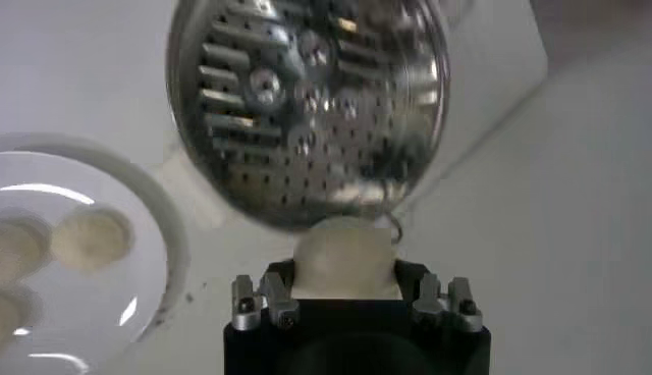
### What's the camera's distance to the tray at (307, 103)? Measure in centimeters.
Approximately 39.8 cm.

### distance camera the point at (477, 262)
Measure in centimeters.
That's 71.6 cm.

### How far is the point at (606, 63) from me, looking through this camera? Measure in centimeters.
I'd estimate 68.8 cm.

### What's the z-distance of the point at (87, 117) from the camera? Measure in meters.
That's 0.435 m.

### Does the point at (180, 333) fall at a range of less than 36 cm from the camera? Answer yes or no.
No.

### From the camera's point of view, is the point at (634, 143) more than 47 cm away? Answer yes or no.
Yes.

